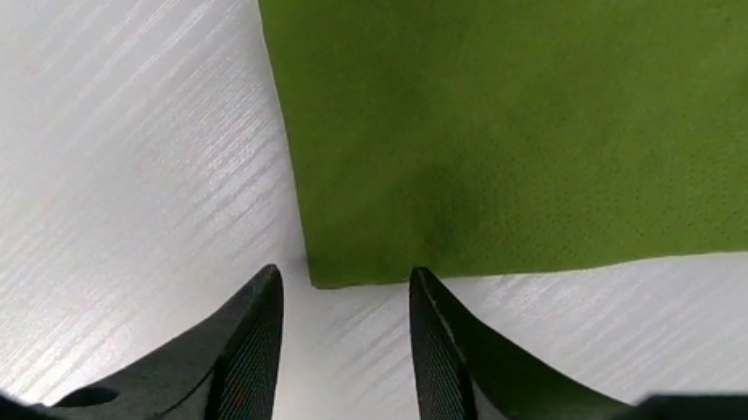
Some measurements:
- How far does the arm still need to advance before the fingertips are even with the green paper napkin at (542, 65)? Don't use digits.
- One inch
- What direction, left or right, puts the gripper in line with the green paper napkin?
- Right
